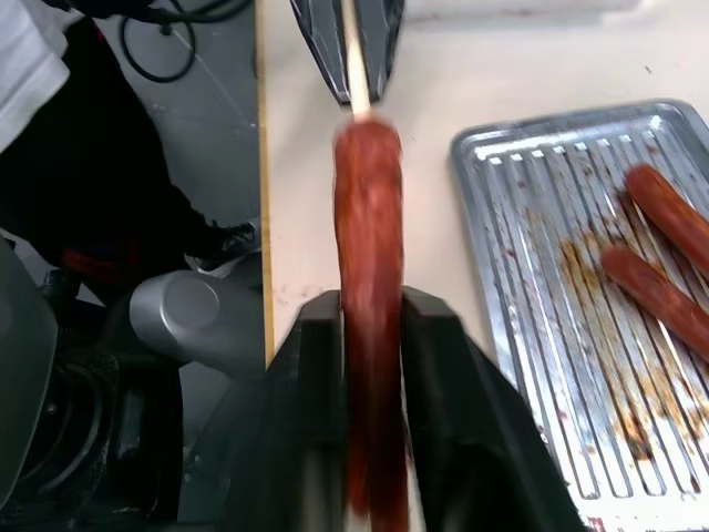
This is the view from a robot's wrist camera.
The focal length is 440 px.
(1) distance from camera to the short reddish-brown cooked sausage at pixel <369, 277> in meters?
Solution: 0.089 m.
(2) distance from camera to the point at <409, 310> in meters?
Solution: 0.084 m.
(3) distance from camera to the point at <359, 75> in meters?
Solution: 0.114 m.
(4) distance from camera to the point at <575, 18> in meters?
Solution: 0.307 m.
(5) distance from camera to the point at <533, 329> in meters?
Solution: 0.215 m.
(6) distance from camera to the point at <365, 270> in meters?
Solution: 0.089 m.
